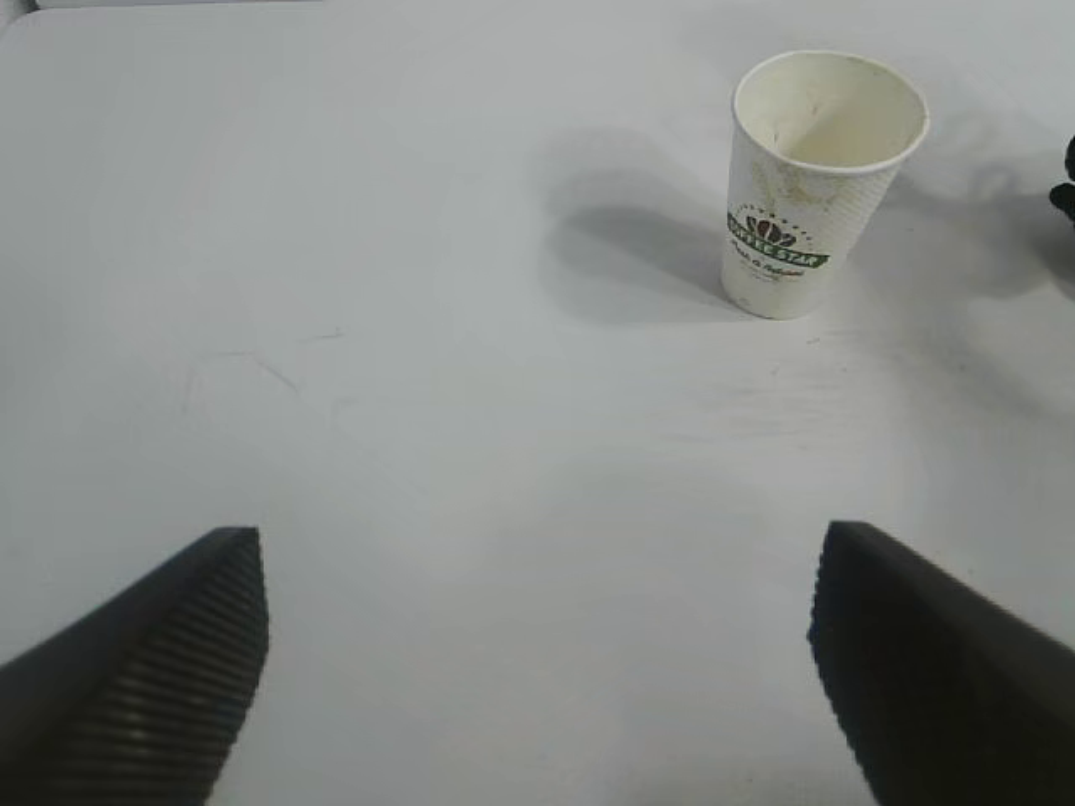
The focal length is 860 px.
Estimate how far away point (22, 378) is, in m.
0.441
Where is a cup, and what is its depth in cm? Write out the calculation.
Position in the image: (830, 121)
Opposite edges: (723, 282), (863, 59)
Apparent span = √((863 − 723)² + (282 − 59)²) = 263 px
Actual span ≈ 12.7 cm
Depth = focal length × actual span / apparent span = 860 × 12.7 / 263 = 41.5 cm
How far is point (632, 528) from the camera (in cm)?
39.3
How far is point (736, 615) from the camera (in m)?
0.367
